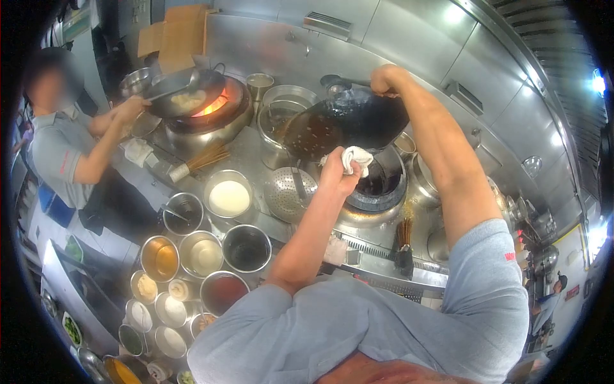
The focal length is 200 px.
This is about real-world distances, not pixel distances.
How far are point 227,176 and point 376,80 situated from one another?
0.562 meters

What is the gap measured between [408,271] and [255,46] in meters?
1.456

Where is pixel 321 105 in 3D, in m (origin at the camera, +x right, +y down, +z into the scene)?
(0.033, -0.288, 0.803)

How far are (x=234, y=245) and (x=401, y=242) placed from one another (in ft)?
2.316

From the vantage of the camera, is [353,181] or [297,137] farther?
[297,137]

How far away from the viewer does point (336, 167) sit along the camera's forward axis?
38.7cm

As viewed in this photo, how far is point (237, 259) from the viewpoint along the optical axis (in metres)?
0.611

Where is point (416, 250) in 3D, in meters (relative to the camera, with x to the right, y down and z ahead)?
(0.532, 0.401, 0.861)

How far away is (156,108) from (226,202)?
0.648 m

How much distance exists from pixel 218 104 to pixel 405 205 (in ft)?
3.969

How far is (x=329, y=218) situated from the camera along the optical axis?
0.375m

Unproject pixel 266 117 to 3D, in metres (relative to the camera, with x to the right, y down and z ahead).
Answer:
(-0.188, -0.222, 0.747)

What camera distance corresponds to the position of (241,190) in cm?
73.9

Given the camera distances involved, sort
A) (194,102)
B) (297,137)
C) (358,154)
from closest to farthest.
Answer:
(358,154) → (297,137) → (194,102)

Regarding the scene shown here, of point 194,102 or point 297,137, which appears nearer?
point 297,137

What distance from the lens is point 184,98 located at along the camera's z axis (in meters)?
0.771

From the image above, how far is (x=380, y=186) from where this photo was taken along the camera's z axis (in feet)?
3.291

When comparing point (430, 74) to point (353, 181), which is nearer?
point (353, 181)

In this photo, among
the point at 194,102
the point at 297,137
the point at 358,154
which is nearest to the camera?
the point at 358,154

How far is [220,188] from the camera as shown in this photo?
2.358 feet

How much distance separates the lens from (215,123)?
0.825 m

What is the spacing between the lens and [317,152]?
2.087 ft

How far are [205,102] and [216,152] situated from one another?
26.9 cm
